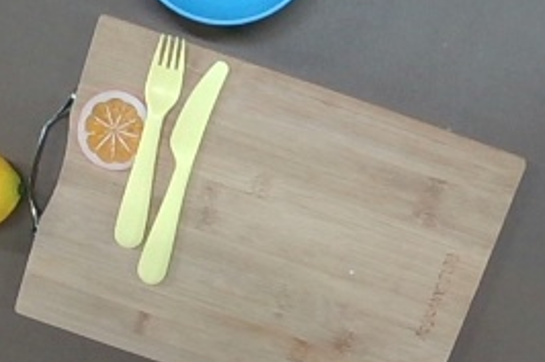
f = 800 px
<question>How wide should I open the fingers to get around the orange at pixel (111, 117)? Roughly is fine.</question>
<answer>46 millimeters</answer>
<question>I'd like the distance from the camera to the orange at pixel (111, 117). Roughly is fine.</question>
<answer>584 millimeters</answer>
